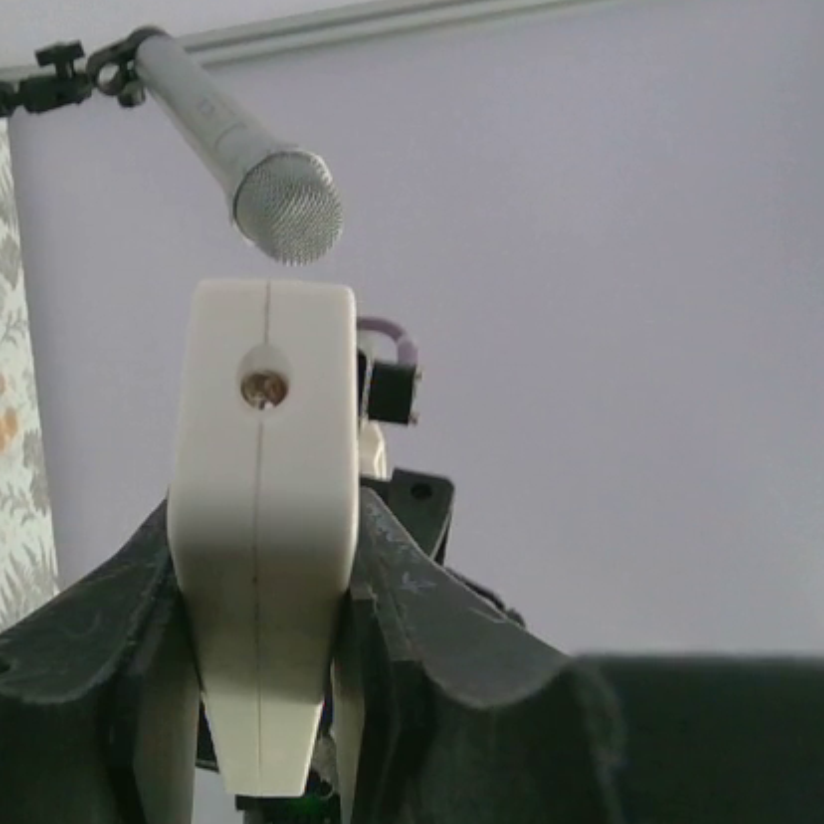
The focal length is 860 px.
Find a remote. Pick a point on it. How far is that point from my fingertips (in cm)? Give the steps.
Where the fingertips would meet: at (278, 501), depth ≈ 14.9 cm
Remote: at (263, 466), depth ≈ 9.2 cm
Ahead = object depth - fingertip depth = 9.2 - 14.9 = -5.7 cm
Right of the fingertips ≈ -0.1 cm
Down from the fingertips ≈ -1.1 cm
Straight-line distance = √(ahead² + right² + down²) = √((-5.7)² + (-0.1)² + (-1.1)²) = 5.8 cm
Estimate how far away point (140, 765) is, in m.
0.07
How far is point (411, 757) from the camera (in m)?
0.07
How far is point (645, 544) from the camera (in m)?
0.86
